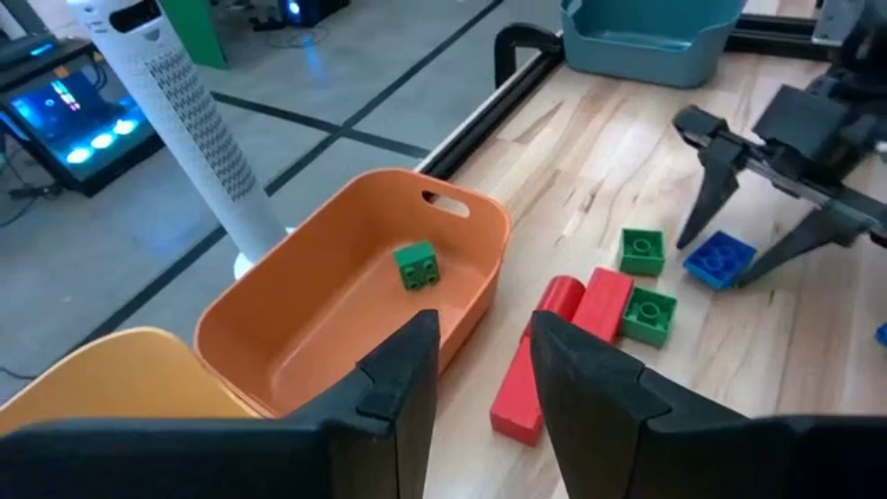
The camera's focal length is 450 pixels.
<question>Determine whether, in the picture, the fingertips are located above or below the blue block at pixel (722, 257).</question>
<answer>below</answer>
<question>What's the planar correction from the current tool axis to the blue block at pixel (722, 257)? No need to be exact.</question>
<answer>20 centimeters right and 6 centimeters down</answer>
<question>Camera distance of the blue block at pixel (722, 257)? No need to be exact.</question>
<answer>approx. 34 centimeters</answer>
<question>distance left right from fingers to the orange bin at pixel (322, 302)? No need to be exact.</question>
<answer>12 centimeters left</answer>
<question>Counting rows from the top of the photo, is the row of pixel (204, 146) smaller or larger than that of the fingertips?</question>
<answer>smaller</answer>
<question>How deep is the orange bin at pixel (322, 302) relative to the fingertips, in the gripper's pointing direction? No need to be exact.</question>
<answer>approx. 24 centimeters</answer>
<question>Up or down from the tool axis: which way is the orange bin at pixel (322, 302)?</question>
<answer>down</answer>
